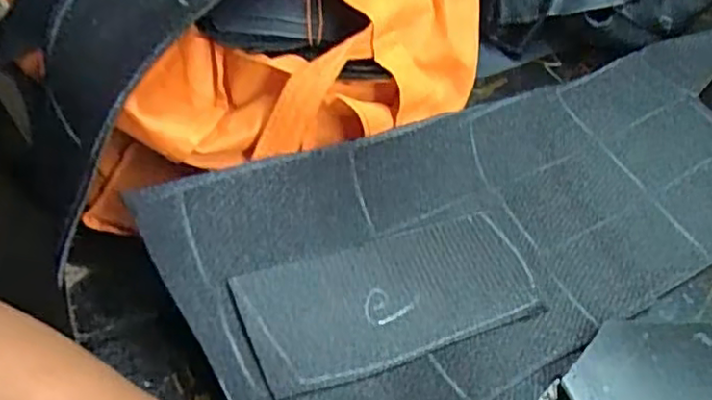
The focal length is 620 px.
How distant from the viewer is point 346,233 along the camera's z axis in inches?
15.92

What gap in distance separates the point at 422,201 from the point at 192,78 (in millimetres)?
162

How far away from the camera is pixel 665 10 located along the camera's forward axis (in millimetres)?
521

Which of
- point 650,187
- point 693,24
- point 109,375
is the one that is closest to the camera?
point 109,375

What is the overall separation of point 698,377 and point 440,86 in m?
0.249

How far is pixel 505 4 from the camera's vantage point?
52.5 centimetres

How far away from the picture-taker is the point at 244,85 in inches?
15.50

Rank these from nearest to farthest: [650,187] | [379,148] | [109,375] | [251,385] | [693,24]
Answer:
[109,375] < [251,385] < [379,148] < [650,187] < [693,24]

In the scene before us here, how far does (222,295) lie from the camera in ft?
1.219

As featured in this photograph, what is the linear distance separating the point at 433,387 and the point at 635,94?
30.5cm

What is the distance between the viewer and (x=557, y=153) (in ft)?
1.545

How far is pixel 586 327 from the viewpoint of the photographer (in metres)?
0.383

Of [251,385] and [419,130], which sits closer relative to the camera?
[251,385]

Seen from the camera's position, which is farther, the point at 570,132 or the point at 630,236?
the point at 570,132

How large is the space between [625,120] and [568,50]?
3.96 inches

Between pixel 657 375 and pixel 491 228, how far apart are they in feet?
0.489

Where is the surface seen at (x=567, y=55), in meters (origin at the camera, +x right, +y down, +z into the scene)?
(0.194, -0.133, 0.553)

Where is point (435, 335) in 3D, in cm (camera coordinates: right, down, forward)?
(5.1, 8.5, 38.3)

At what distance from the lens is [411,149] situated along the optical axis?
41.5 centimetres

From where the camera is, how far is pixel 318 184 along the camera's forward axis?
39.7 centimetres

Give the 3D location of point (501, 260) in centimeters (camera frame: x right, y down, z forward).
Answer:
(10.0, 4.1, 41.5)

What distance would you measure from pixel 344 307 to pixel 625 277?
193mm

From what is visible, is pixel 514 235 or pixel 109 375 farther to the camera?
pixel 514 235
